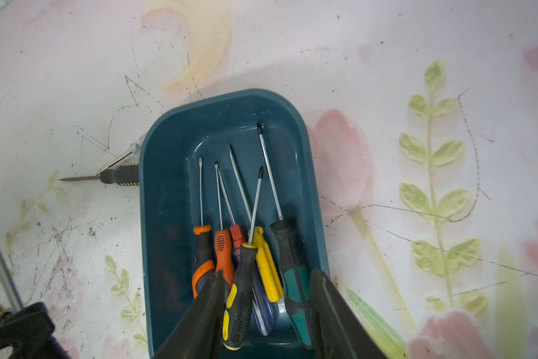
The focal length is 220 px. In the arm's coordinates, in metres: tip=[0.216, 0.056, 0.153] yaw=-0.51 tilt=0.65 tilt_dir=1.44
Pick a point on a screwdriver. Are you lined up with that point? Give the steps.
Screwdriver: pixel (292, 264)
Where the gripper would land, going straight down: (302, 231)
Offset right in the image ≈ -0.006 m
Offset up in the image ≈ -0.025 m
Image right, in the arm's axes = (cos(yaw), sin(yaw)) = (cos(-0.51), sin(-0.51)) = (0.873, -0.488)
Image up, in the arm's axes = (-sin(yaw), cos(yaw)) = (0.488, 0.873)
Move = offset right × image right + offset up × image up = -0.006 × (0.873, -0.488) + (-0.025) × (0.488, 0.873) = (-0.017, -0.019) m
Target = tip + move = (0.216, 0.056) + (-0.017, -0.019) = (0.199, 0.037) m
Distance to move = √((-0.017)² + (-0.019)²) = 0.025 m
Lined up (within 0.02 m)? 0.025 ≥ 0.02, so no
